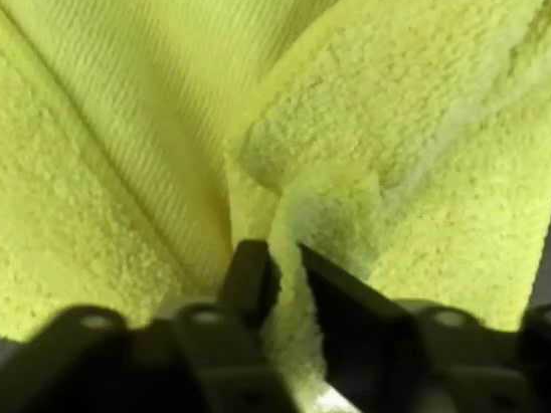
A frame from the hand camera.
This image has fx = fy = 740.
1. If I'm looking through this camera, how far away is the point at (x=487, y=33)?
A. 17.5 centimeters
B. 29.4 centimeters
A
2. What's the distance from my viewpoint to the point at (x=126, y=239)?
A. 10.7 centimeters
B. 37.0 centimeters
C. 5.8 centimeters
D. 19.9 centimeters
D
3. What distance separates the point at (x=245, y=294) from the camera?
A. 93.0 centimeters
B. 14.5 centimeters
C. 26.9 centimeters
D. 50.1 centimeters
B
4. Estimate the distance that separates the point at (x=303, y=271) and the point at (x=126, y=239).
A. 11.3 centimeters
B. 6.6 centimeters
B
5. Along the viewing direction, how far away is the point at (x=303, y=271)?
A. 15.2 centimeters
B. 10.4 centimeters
A
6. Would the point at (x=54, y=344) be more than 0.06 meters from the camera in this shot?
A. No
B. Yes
B
